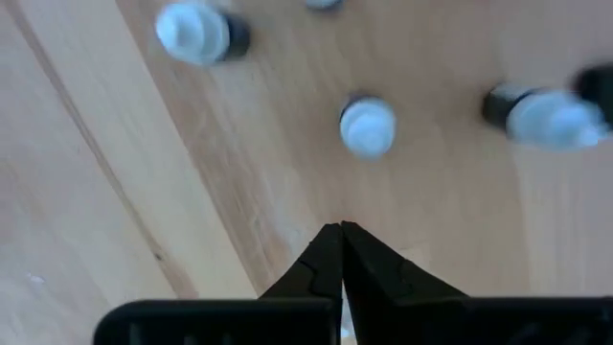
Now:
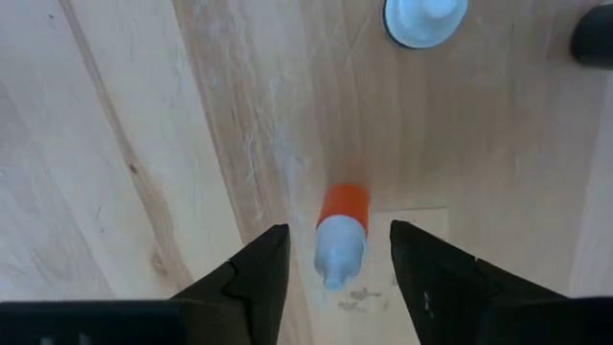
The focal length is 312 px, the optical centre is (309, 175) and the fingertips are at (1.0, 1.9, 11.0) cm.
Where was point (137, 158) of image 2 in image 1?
[161, 248]
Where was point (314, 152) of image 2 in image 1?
[308, 222]
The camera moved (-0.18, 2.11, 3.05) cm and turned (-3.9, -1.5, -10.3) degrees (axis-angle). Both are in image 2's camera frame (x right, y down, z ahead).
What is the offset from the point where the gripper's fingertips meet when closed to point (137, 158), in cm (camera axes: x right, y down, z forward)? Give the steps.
In image 1: (161, 248)
Lens distortion: small
Without the rotation = (161, 248) rotated by (3.9, 1.5, 10.3) degrees = (164, 199)
Shift in y = 199 - 158 = 41 px
Pixels from centre = 199 - 175 = 24 px
Depth = (focal length * move down - pixels from centre * move ahead) / shift = (312 * 2.11 - 24 * 3.05) / 41 = (658.32 - 73.2) / 41 = 585.12 / 41 = 14.3 cm
Right of the camera = (x - centre x) * depth / focal length = (137 - 309) * 14.3 / 312 = -7.9 cm
Down from the camera = (y - centre y) * depth / focal length = (158 - 175) * 14.3 / 312 = -0.8 cm
From the fingertips = (right, down, depth) - fingertips = (-7.9, -0.8, 14.3) - (1.0, 1.9, 11.0) = (-8.9, -2.7, 3.3) cm
Is that point where the fingertips would close? no
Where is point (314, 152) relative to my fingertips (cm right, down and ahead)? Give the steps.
In image 1: (308, 222)
Lens distortion: small
Without the rotation = (308, 222) rotated by (3.9, 1.5, 10.3) degrees = (310, 200)
Shift in y = 200 - 152 = 48 px
Pixels from centre = 200 - 175 = 25 px
Depth = (focal length * move down - pixels from centre * move ahead) / shift = (312 * 2.11 - 25 * 3.05) / 48 = (658.32 - 76.25) / 48 = 582.07 / 48 = 12.1 cm
Right of the camera = (x - centre x) * depth / focal length = (314 - 309) * 12.1 / 312 = 0.2 cm
Down from the camera = (y - centre y) * depth / focal length = (152 - 175) * 12.1 / 312 = -0.9 cm
From the fingertips = (right, down, depth) - fingertips = (0.2, -0.9, 12.1) - (1.0, 1.9, 11.0) = (-0.8, -2.8, 1.1) cm
Is that point where the fingertips would close? no
